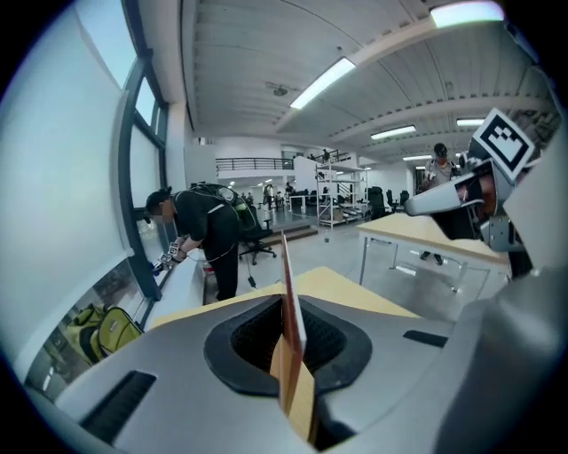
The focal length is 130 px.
Input: In this photo, does point (240,259) lie less than 5 metres from the point the shot was taken from?
[a] Yes [b] No
Output: a
Input: Depth of point (293,133) minus depth of point (298,262)?
[a] 0.53 metres [b] 1.08 metres
Output: b
Input: Depth of point (337,263) minus depth of point (161,225)?
[a] 0.25 metres [b] 0.12 metres [c] 1.13 metres [d] 0.53 metres
Output: d
Input: For point (353,170) and point (271,274), how much farther from the camera is the first?
[a] 3.42 metres [b] 2.24 metres [c] 5.21 metres
Output: b
Input: I'm wondering how far point (271,274) is from point (337,263).
[a] 0.54 metres [b] 0.97 metres [c] 1.75 metres [d] 3.16 metres
Output: b
